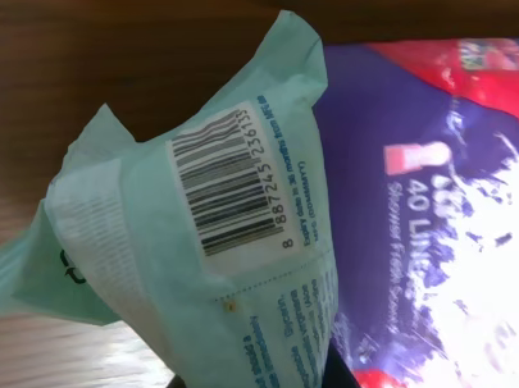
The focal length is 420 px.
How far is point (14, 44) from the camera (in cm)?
11.8
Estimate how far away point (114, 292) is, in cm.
6.3
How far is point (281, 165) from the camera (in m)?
0.064
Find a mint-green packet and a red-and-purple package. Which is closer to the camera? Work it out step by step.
Mint-green packet: pixel (231, 254), depth ≈ 6.1 cm
Red-and-purple package: pixel (487, 241), depth ≈ 9.7 cm
Depths: 6.1 < 9.7
Closer to the camera: mint-green packet
